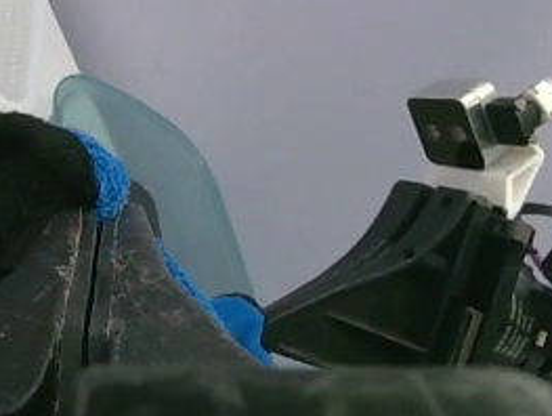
Quick one: the surface at 395,202 or the surface at 198,143, which is farther out from the camera? the surface at 198,143
Taking 70 centimetres as the threshold, is the surface at 269,232 beyond it from the camera? yes
depth from camera for the surface at 276,40
No need to be exact. approx. 97 centimetres
i need the depth for the surface at 538,305
No need to be exact. approx. 42 centimetres
Where along the depth axis is the surface at 261,290, counting from the camera? No need to be exact. approx. 97 centimetres
Quick check: how far is the surface at 261,290 from the surface at 198,143? No need to be exact. approx. 19 centimetres
So how far away from us is the surface at 9,164 in this picture? No need to be exact. approx. 14 centimetres
